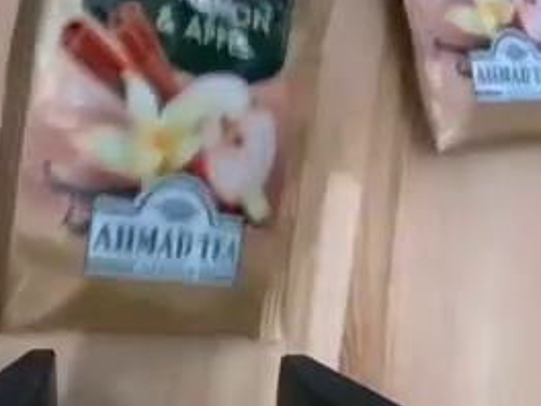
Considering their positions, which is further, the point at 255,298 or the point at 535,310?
the point at 535,310

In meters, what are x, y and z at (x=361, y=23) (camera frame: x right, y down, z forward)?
(0.020, -0.041, 0.166)

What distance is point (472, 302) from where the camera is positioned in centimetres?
16.9

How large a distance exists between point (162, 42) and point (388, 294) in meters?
0.077

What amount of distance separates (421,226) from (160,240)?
0.244 feet

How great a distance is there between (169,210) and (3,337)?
36 mm

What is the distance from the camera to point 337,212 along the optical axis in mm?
151

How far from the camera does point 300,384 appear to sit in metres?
0.099

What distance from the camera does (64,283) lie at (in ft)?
0.340

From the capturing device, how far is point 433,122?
17.0 cm

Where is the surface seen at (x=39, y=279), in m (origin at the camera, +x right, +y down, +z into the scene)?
(-0.037, 0.012, 0.102)

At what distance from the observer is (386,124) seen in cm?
16.5

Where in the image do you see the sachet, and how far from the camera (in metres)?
(154,142), 0.110 metres

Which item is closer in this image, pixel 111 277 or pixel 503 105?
pixel 111 277

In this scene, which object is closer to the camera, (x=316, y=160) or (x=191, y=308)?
(x=191, y=308)

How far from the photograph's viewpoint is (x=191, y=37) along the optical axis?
115 mm

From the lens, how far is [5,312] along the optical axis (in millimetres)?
102

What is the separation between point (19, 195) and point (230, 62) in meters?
0.044
